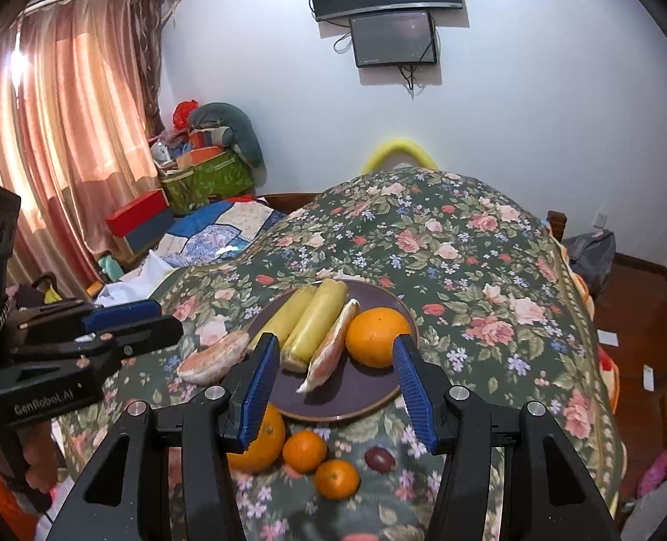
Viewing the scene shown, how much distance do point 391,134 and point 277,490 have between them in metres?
1.46

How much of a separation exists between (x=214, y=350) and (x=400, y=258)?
302 mm

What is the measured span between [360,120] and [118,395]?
1476mm

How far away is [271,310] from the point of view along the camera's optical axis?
336 millimetres

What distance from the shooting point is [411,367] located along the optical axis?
9.0 cm

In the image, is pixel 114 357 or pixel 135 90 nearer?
pixel 114 357

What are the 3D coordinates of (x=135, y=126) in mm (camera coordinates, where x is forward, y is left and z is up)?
(1254, 1302, 960)

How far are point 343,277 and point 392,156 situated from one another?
3.758 feet

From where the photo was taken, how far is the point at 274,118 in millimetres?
1441

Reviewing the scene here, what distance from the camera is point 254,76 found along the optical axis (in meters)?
1.30

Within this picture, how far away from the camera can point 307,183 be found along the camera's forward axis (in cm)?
165.2

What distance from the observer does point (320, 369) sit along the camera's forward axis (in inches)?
8.54

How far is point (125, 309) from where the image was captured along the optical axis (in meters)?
0.14

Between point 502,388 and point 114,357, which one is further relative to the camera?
point 502,388

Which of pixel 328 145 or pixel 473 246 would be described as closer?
pixel 473 246

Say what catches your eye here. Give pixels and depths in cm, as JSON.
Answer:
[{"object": "dark plate", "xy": [341, 397], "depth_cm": 23.5}, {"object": "dark plum", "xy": [379, 458], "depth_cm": 17.3}, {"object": "orange", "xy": [377, 337], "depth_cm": 23.9}, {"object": "pomelo wedge", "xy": [330, 345], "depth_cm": 23.2}, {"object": "floral cloth", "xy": [473, 264], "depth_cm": 38.4}]

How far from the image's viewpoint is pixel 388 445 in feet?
0.62

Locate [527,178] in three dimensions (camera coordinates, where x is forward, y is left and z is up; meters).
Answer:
(1.095, -1.008, 0.485)
